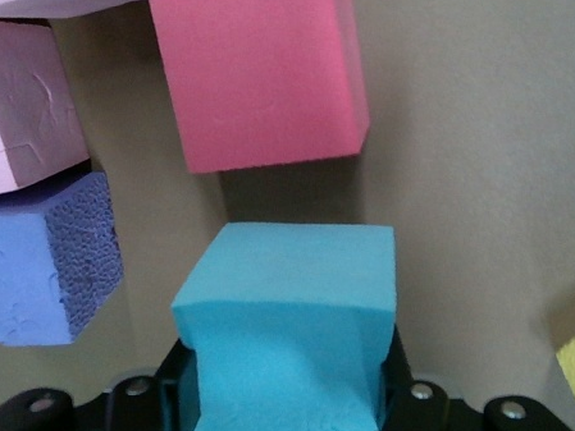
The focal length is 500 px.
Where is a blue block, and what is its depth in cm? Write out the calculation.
Location: (284, 310)
Edges: (194, 349), (387, 349)
Apparent span = 387 - 194 = 193 px
Actual span ≈ 5.3 cm
Depth = focal length · actual span / apparent span = 500 · 5.3 / 193 = 13.7 cm
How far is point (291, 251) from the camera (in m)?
0.16
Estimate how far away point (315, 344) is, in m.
0.13
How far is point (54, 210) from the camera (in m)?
0.19
